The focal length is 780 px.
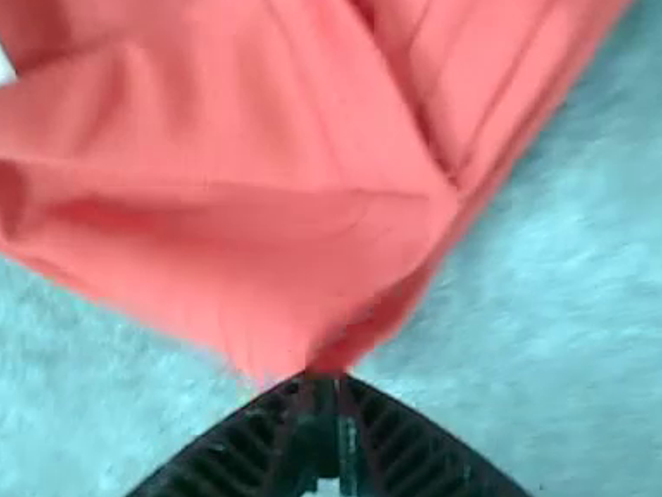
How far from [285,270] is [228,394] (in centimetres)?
5.8

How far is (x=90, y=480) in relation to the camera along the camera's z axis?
0.763 feet

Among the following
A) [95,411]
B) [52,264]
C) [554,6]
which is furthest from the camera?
[95,411]

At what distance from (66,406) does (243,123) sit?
0.105 metres

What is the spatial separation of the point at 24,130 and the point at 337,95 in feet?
0.206

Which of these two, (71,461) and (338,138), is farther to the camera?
(71,461)

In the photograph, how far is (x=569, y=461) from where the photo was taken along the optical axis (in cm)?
20.1

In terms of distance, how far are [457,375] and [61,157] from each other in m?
0.103

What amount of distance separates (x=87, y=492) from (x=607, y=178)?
0.173 metres

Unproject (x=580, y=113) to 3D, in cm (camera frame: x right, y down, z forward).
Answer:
(5.0, -2.7, 15.5)

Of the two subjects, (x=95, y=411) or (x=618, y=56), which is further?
(x=95, y=411)

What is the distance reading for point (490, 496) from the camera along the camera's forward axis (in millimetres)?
99

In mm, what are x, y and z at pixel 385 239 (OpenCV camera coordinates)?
(11, -2, 161)

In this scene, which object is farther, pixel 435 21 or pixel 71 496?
pixel 71 496

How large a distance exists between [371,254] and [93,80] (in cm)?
6.5

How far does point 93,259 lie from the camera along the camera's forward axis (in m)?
0.172

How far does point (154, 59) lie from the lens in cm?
16.2

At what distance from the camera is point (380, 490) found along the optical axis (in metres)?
0.100

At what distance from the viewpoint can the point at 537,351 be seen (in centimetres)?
18.5

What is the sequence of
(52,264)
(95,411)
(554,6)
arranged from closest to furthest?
(554,6)
(52,264)
(95,411)

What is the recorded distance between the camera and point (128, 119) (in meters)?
0.164

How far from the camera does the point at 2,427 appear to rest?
0.226 m

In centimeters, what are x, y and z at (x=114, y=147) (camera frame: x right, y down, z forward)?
(-4.4, -2.0, 16.5)
